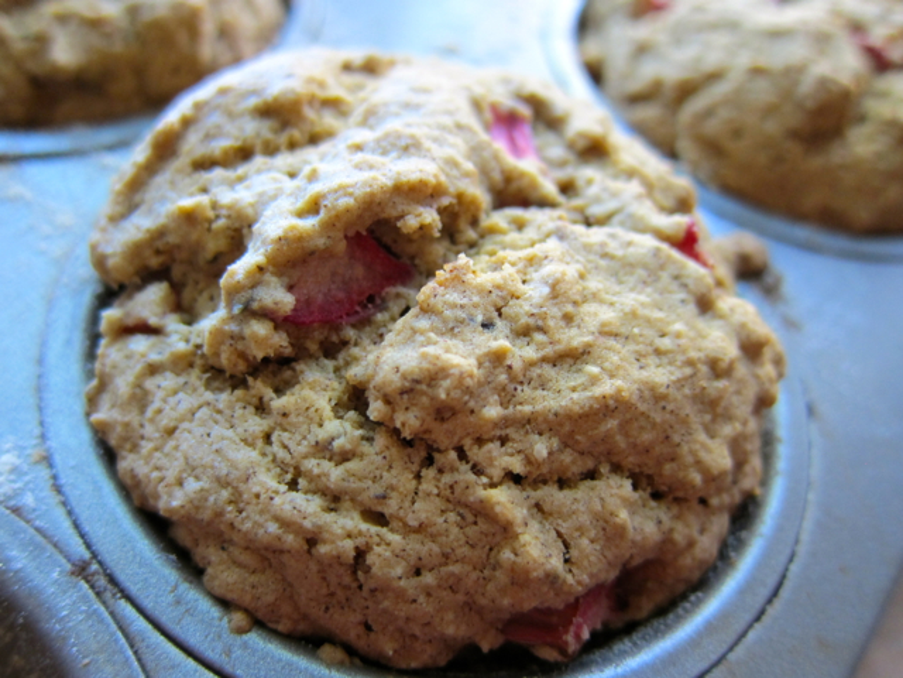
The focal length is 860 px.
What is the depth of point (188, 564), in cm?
8.5
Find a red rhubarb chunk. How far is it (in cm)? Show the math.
Pixel: (344, 283)
Edges: (282, 318), (397, 259)
Size in pixels = √((397 - 282)² + (318 - 259)²) = 129 px
Actual size ≈ 1.3 cm
Distance = focal length · actual size / size in pixels = 860 · 1.3 / 129 = 8.7 cm
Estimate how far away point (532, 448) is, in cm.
8.0
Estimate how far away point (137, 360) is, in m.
0.088
